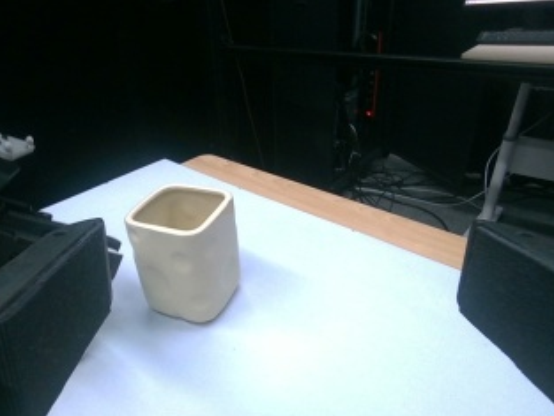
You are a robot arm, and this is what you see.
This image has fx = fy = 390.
Input: How distant is the cup seen at [186, 254] from the point at [300, 179]? A rough figure will do. Tell me briefly.
Output: Estimated: 5 ft.
Input: In three-dimensional space, how far apart are the point at [216, 108] and the point at [360, 165]? A rough figure will do. Tell me briefly.
Output: roughly 3 ft
Input: Tell me the distance from the camera to the point at [216, 108]. A rough figure will do. Tell me briefly.
Output: That's 5 ft.
Input: Check whether the distance from the camera to the point at [360, 165] is below 4 ft. True or false?
Output: False
Input: Would you say the cup seen at [186, 254] or the point at [342, 135] is farther from the camera? Tell me briefly.
Output: The point at [342, 135], I'd say.
Input: Camera-wise, the point at [300, 179] or the point at [268, 30], which is closer? Tell me briefly.
Output: The point at [268, 30] is closer.
